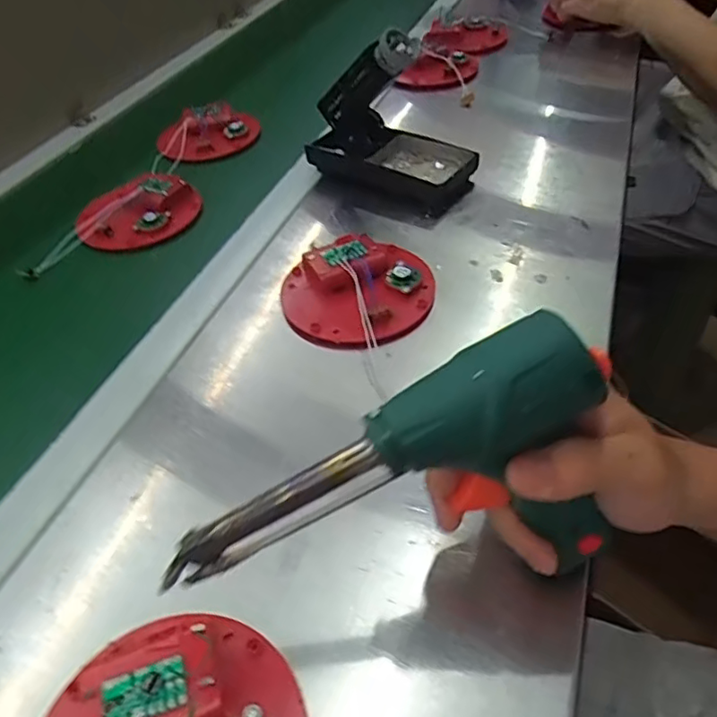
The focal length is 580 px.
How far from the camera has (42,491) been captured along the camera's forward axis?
0.36 m

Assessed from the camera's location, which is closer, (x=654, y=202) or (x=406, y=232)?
(x=406, y=232)

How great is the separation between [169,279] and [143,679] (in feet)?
1.29

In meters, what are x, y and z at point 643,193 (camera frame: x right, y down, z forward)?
(0.404, -0.234, 0.822)

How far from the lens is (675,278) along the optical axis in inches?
44.98

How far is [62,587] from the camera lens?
1.038 feet

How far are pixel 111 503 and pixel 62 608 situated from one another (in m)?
0.06

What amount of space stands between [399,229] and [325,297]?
170 mm

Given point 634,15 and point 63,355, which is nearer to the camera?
point 63,355

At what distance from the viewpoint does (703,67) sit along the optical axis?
72.7cm

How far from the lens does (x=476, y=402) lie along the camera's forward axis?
20.9cm

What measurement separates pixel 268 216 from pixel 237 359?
196 millimetres

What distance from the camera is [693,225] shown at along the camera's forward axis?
0.83 metres

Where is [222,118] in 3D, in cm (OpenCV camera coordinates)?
(-16.9, -29.8, 72.2)

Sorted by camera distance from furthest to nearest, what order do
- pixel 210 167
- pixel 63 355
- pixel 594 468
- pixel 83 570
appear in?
pixel 210 167 → pixel 63 355 → pixel 83 570 → pixel 594 468

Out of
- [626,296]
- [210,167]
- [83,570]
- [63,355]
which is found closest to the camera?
[83,570]

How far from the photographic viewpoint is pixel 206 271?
513 mm

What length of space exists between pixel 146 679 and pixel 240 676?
0.04m

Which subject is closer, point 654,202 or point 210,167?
point 210,167

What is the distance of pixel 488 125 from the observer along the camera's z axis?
1.17 metres

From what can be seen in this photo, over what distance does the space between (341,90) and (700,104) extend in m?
0.53

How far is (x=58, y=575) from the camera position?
0.32 metres

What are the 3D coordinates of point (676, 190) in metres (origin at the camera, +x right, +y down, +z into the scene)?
(0.449, -0.237, 0.820)
